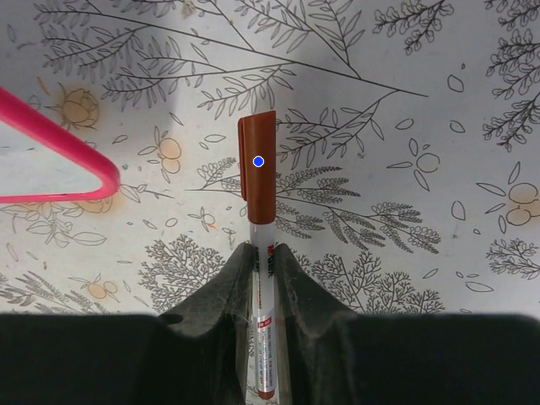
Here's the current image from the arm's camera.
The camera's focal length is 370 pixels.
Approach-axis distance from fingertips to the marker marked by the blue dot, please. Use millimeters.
12

